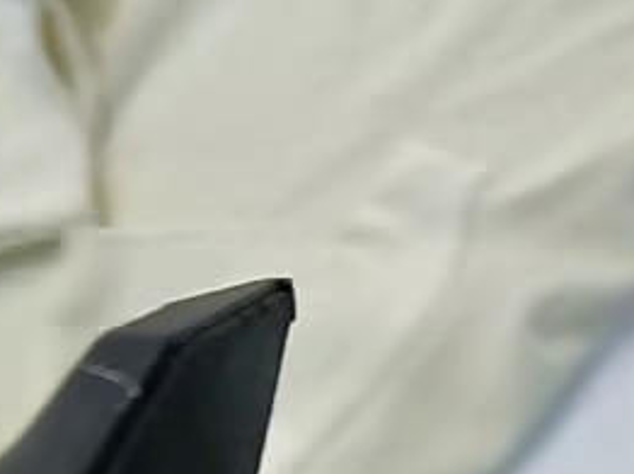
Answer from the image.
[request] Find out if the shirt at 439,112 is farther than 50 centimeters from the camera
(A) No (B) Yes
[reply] (A)
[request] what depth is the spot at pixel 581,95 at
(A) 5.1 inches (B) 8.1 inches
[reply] (B)
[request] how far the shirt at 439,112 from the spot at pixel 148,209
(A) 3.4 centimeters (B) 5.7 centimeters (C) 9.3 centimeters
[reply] (C)
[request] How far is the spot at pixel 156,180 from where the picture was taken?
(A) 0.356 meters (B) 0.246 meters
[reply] (B)
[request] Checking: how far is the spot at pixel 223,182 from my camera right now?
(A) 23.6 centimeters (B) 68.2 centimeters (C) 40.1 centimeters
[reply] (A)
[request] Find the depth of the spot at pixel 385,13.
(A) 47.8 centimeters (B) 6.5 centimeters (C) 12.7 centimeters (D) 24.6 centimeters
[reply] (D)
